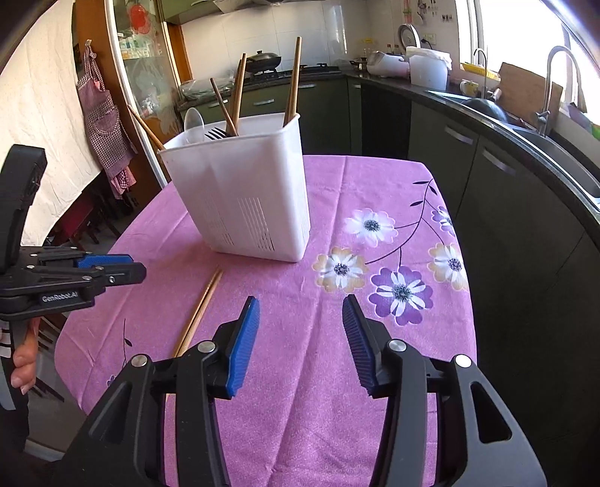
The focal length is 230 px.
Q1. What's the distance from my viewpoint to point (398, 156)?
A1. About 101.7 centimetres.

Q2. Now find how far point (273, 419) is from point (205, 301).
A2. That's roughly 15.2 centimetres.

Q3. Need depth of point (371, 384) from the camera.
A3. Depth: 6.5 centimetres.

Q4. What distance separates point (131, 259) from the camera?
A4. About 18.9 centimetres.

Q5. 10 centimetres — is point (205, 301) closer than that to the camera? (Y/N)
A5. N

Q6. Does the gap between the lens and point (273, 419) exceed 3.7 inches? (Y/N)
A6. Y

